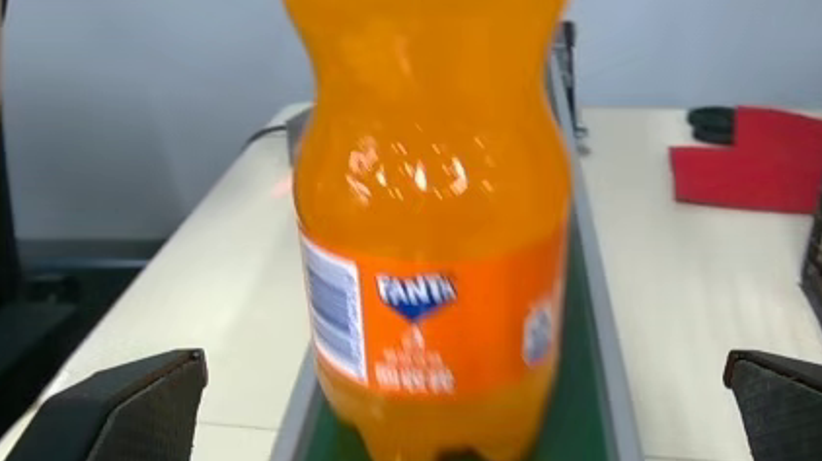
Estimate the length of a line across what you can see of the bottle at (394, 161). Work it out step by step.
Real span ~ 6.1 cm
Edge pixels: (298, 161), (567, 161)
Span in pixels = 567 - 298 = 269 px
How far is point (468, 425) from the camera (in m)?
0.183
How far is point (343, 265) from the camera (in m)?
0.170
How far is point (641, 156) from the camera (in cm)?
52.6
